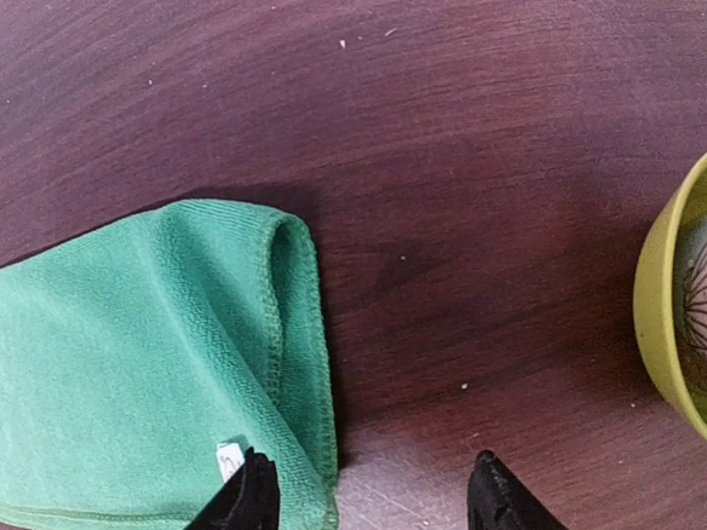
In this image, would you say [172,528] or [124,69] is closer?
[172,528]

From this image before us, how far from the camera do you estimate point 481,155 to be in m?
0.160

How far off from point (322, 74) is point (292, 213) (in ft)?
0.222

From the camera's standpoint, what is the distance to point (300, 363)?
151mm

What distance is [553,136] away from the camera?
0.514ft

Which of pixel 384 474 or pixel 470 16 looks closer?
pixel 384 474

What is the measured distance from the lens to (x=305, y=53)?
178mm

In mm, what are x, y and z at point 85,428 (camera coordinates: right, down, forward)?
(-130, 80, 159)

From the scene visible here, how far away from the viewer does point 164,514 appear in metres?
0.150

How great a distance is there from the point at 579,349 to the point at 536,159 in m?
0.080

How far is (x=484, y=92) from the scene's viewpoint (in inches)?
6.43

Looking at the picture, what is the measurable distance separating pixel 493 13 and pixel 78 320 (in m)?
0.251

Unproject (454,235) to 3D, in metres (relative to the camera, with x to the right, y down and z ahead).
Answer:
(0.039, -0.012, 0.157)

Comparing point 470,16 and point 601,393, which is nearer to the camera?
point 601,393

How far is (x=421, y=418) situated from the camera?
0.149 metres

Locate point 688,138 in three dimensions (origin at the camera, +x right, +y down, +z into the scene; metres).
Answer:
(0.163, -0.061, 0.147)

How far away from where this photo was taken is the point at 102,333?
163 mm

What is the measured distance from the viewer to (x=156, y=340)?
16.0 centimetres

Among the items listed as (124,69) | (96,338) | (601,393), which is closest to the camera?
(601,393)

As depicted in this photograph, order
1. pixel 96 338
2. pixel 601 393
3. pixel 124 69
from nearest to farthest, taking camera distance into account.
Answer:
pixel 601 393, pixel 96 338, pixel 124 69

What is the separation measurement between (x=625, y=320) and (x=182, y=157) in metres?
0.210

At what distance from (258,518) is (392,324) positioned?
3.59 inches

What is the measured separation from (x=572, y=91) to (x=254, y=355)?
178 millimetres
